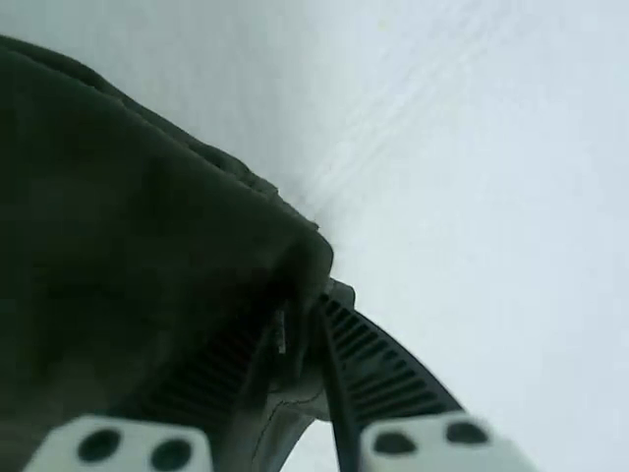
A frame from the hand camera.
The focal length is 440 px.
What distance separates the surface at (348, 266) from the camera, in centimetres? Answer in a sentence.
Looking through the camera, the surface at (348, 266) is about 16.6 centimetres away.
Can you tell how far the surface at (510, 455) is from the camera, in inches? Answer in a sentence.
The camera is separated from the surface at (510, 455) by 2.8 inches.
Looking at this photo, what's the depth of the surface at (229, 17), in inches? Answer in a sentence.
The depth of the surface at (229, 17) is 5.3 inches.
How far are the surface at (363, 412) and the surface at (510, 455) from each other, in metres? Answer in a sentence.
Taking depth into account, the surface at (363, 412) and the surface at (510, 455) are 0.026 metres apart.
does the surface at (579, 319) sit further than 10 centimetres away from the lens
Yes.
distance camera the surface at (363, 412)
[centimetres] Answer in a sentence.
The camera sees the surface at (363, 412) at a depth of 8.5 centimetres.
